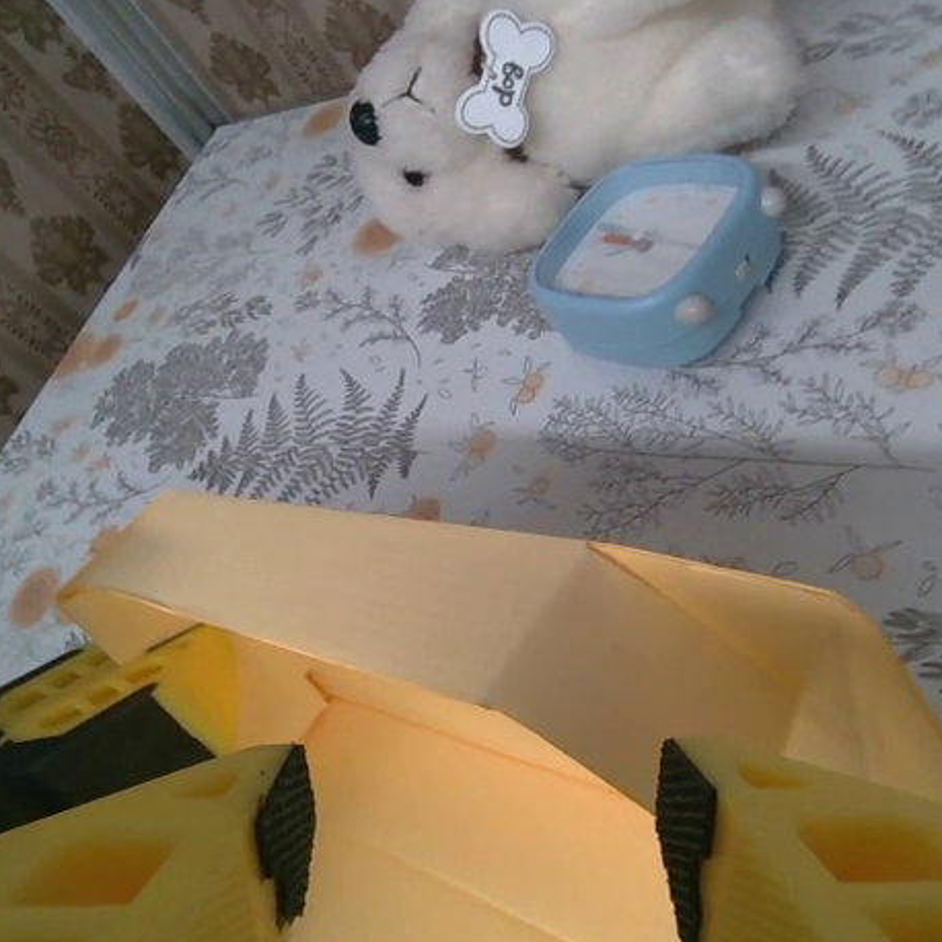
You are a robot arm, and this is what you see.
how far sideways is the white plush dog at 661,66 from the tool tip
Answer:
right by 0.082 m
Determine the left-right offset of the blue alarm clock at 646,276 from the fingertips.
Answer:
right by 0.071 m
In the gripper's camera frame: up or down to point at the white plush dog at 661,66?
Answer:
up
